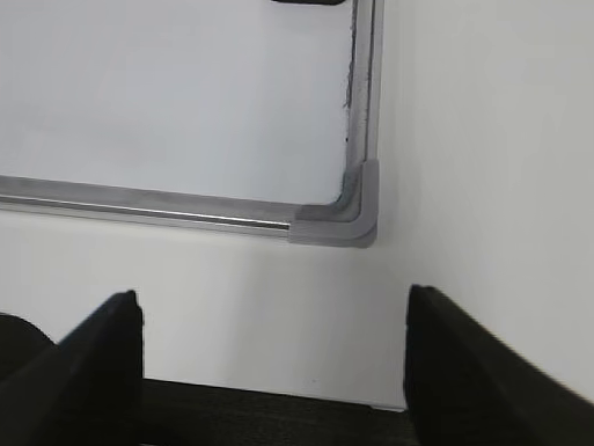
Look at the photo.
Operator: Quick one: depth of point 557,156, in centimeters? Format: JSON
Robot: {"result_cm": 32.7}
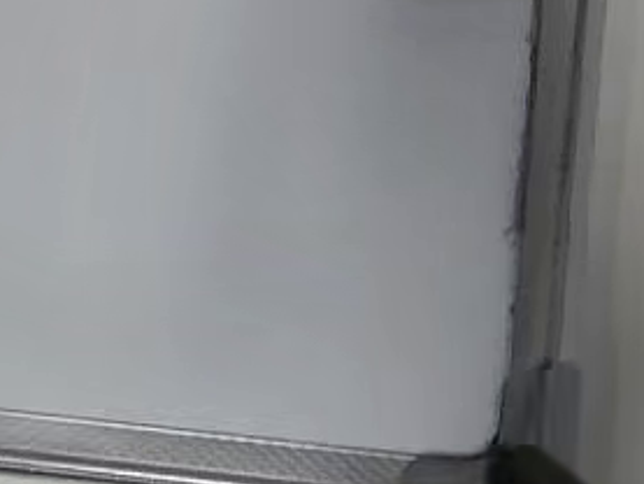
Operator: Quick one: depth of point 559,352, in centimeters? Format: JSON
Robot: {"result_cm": 30.9}
